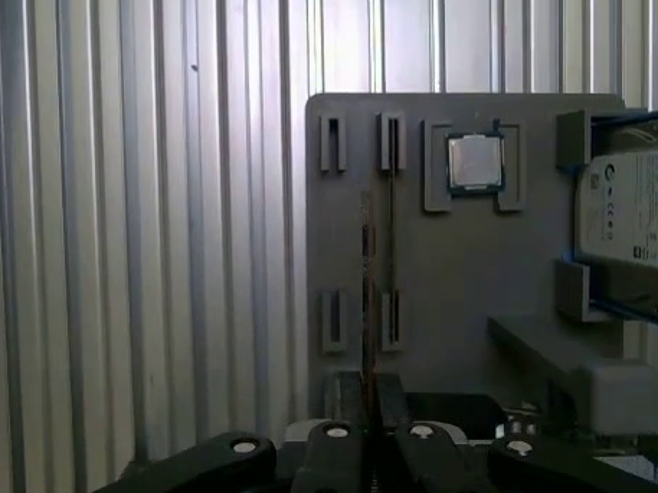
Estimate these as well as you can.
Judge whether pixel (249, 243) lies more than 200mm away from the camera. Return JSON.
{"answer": true}

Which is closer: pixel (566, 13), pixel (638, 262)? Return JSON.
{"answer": "pixel (638, 262)"}

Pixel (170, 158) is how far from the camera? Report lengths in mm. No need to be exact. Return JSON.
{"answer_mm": 356}

